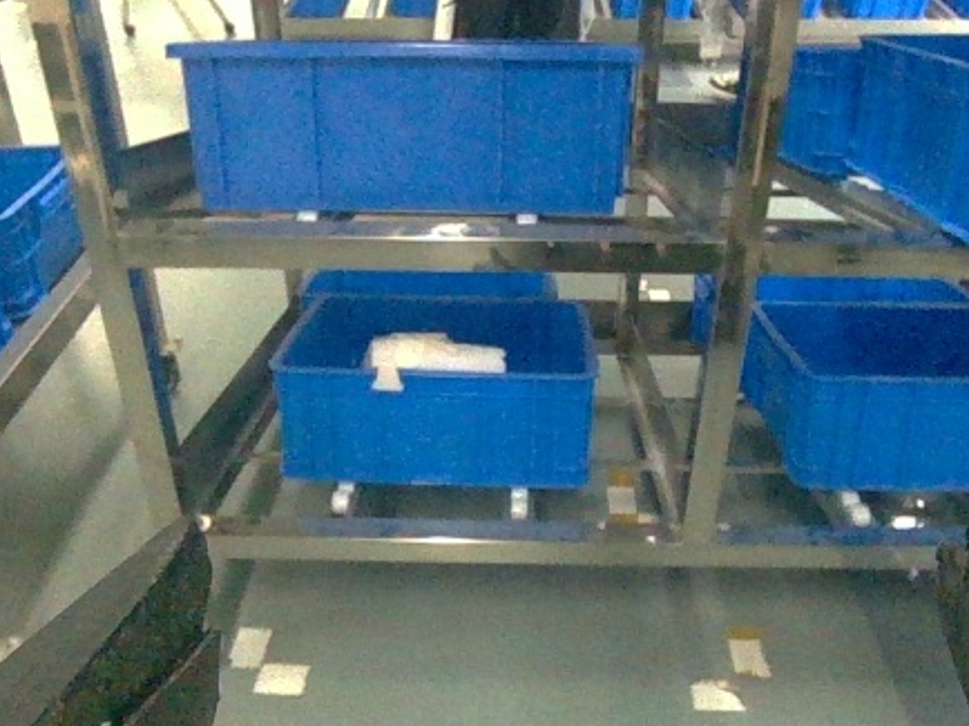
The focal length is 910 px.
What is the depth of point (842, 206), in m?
1.176
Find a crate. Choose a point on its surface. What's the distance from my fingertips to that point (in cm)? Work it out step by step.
Where the fingertips would meet: pixel (588, 531), depth ~ 10.0 cm
Crate: pixel (514, 427), depth ~ 117.0 cm
Ahead = object depth - fingertip depth = 117.0 - 10.0 = 107.0 cm
Right of the fingertips ~ -0.2 cm
Down from the fingertips ~ 10.8 cm
Total distance = sqrt(ahead**2 + right**2 + down**2) = sqrt(107.0**2 + (-0.2)**2 + 10.8**2) = 107.5 cm
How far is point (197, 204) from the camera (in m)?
0.995
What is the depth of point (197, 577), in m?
0.097
